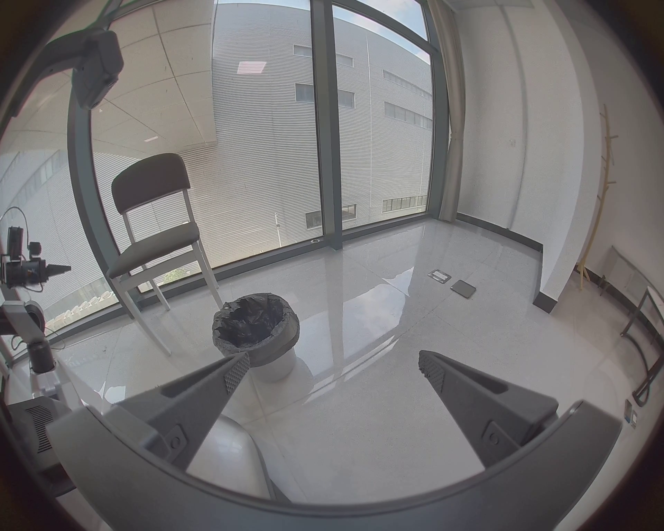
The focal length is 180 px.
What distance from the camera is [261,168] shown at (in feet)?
3.25

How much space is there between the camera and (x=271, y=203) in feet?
3.68

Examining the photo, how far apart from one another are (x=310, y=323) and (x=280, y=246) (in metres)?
0.71

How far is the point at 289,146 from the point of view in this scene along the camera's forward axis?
1.02 meters

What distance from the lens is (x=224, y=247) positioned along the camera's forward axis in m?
1.07

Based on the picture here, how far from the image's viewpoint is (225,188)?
3.052 ft

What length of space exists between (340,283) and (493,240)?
70.18 inches

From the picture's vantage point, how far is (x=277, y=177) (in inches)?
42.07

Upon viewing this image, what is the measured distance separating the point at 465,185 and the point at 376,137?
1.41 metres

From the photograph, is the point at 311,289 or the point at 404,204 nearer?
the point at 311,289

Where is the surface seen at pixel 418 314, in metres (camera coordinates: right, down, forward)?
(0.405, 0.227, 0.761)

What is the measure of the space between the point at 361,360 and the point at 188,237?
75.6cm

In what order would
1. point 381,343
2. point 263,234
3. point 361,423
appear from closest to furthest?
point 361,423
point 381,343
point 263,234

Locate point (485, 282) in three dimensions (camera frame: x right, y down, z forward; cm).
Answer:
(98.5, 10.6, 92.2)

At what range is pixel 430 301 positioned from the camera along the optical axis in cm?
82.6

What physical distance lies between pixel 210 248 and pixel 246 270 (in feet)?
0.92

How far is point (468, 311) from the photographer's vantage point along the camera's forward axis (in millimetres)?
740

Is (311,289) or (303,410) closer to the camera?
(303,410)

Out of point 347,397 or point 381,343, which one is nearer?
point 347,397

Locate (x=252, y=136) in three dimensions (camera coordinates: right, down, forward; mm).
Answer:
(-475, -780, 879)

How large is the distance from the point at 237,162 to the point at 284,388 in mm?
1170

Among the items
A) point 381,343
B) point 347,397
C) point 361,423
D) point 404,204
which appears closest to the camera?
point 361,423

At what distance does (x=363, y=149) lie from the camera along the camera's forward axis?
4.233ft
